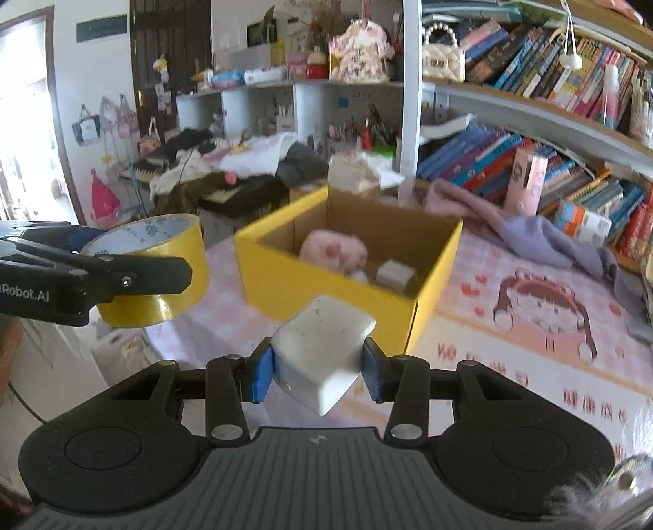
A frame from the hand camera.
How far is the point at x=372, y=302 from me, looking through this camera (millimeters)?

292 millimeters

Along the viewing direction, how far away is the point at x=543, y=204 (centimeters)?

58.9 centimeters

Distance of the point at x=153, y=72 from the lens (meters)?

1.626 meters

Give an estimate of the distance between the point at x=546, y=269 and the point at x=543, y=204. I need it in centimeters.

20.6 centimeters

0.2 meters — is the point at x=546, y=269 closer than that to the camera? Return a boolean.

false

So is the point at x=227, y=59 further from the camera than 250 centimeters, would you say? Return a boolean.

false

